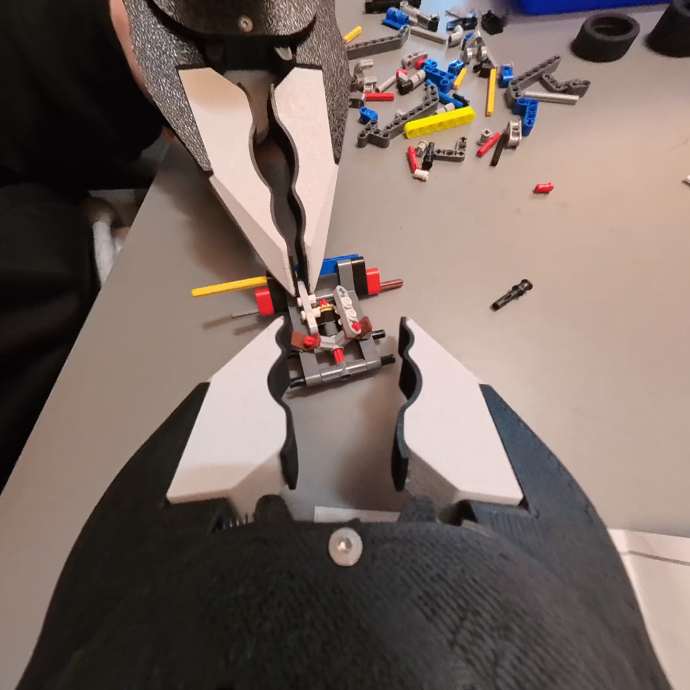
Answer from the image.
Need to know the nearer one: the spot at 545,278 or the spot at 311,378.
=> The spot at 311,378.
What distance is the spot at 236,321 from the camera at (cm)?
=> 18.2 cm.
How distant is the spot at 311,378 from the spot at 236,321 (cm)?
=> 7.0 cm.
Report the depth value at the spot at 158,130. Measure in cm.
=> 23.2 cm.
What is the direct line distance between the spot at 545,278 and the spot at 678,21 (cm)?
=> 25.5 cm.
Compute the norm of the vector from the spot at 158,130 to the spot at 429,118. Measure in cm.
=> 21.5 cm.
